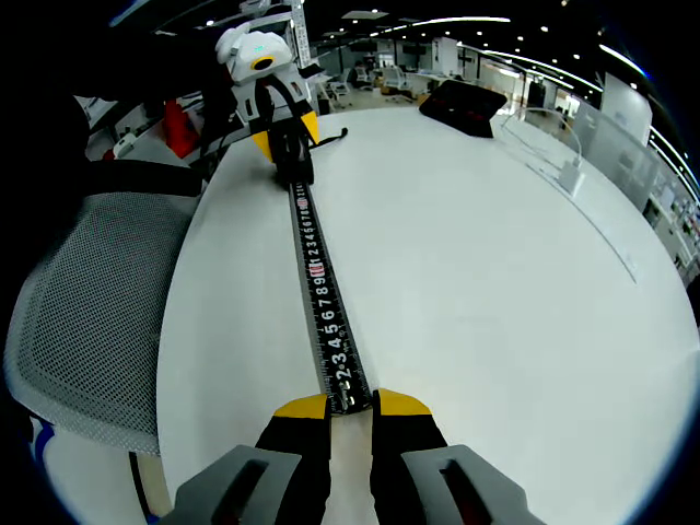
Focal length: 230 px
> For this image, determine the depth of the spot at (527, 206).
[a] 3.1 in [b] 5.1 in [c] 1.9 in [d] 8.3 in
[d]
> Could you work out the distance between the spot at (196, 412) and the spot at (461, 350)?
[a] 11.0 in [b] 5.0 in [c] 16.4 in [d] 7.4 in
[d]
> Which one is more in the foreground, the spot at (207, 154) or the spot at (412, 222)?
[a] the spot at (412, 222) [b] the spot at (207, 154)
[a]
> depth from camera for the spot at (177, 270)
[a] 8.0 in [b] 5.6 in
[a]
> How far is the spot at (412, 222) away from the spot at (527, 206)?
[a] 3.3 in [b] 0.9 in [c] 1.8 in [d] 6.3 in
[d]
